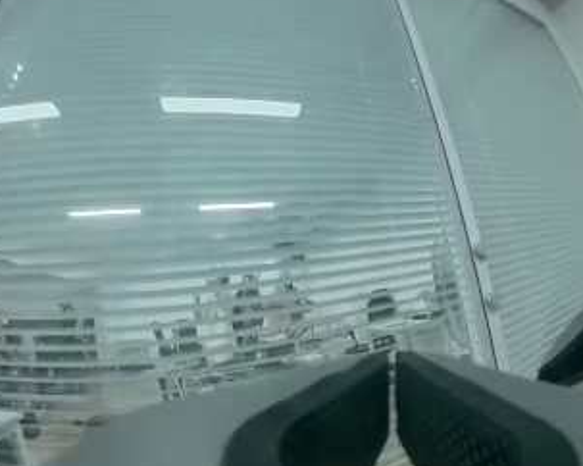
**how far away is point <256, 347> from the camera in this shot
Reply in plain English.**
I'd say 42.3 centimetres.

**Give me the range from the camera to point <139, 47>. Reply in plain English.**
Roughly 49.4 centimetres from the viewpoint.

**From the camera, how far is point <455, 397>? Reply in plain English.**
Somewhere near 6.6 centimetres.

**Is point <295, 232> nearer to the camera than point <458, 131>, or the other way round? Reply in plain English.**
It's point <295, 232>.

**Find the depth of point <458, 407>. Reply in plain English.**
6.5 centimetres or so.

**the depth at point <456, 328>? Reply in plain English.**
Close to 45.6 centimetres.

